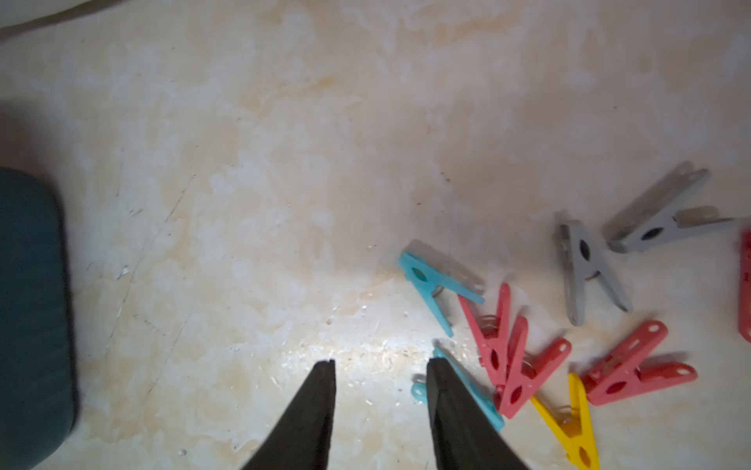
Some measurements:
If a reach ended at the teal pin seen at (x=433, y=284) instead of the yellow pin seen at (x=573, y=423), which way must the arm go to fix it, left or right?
right
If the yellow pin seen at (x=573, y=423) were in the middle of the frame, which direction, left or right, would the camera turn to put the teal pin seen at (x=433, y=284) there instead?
left
